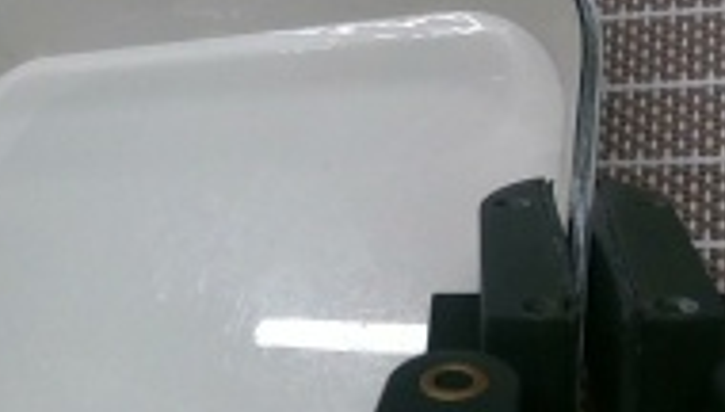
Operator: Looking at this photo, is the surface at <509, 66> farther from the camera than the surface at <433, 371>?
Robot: Yes
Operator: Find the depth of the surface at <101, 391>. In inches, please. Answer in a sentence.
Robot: The surface at <101, 391> has a depth from the camera of 5.5 inches.
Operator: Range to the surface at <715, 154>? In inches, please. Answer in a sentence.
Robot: The surface at <715, 154> lies at roughly 4.5 inches from the camera.
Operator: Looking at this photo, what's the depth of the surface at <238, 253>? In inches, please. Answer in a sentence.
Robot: From the viewpoint of this photo, the surface at <238, 253> is 5.3 inches away.
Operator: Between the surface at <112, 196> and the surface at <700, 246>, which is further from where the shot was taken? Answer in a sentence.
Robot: Looking at the surface at <700, 246> and the surface at <112, 196>, the one further back is the surface at <112, 196>.
